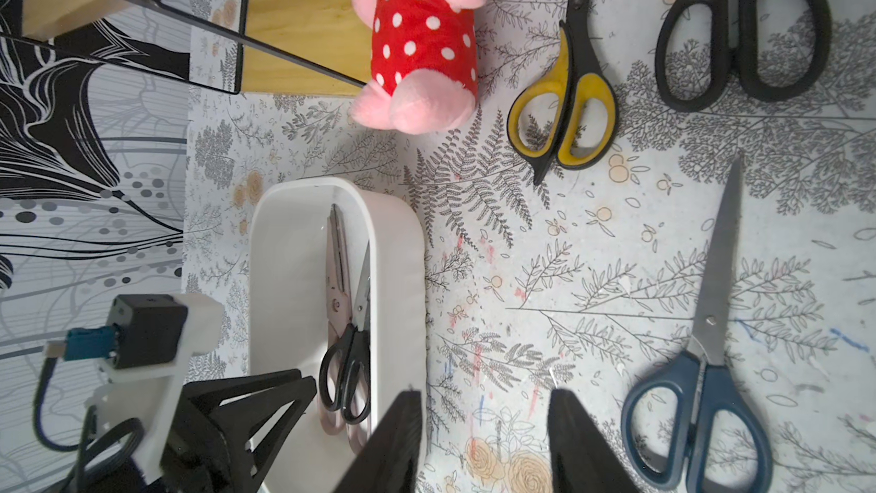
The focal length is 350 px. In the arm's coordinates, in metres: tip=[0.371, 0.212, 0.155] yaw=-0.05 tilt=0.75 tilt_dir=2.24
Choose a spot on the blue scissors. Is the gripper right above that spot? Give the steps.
Blue scissors: pixel (717, 397)
Spot straight below the gripper: (607, 316)
Offset right in the image ≈ 0.055 m
Offset up in the image ≈ -0.030 m
Image right, in the arm's axes = (cos(yaw), sin(yaw)) = (cos(-0.05), sin(-0.05)) = (0.999, -0.050)
Image up, in the arm's axes = (-sin(yaw), cos(yaw)) = (0.050, 0.999)
Move = offset right × image right + offset up × image up = 0.055 × (0.999, -0.050) + (-0.030) × (0.050, 0.999) = (0.053, -0.033) m
New position = tip + move = (0.371, 0.212) + (0.053, -0.033) = (0.424, 0.179) m
Length of the move = √(0.053² + (-0.033)²) = 0.062 m
Lined up (within 0.02 m)? 0.062 ≥ 0.02, so no
